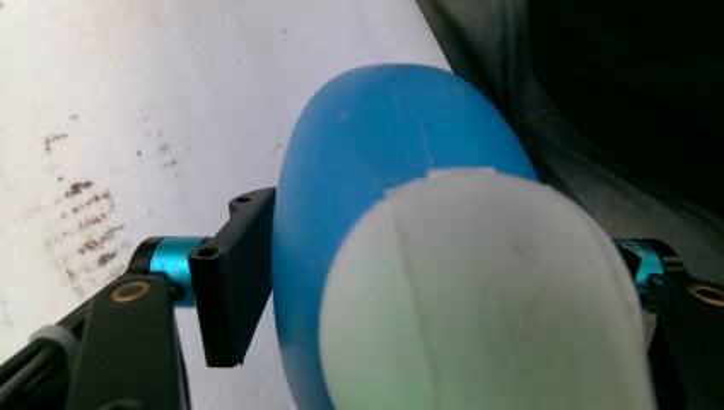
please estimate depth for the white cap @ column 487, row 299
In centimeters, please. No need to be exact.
Roughly 6 cm.
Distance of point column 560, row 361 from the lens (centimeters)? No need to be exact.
Depth: 6 cm.
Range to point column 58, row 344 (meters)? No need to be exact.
0.07 m.
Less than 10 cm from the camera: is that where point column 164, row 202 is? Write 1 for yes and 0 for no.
0
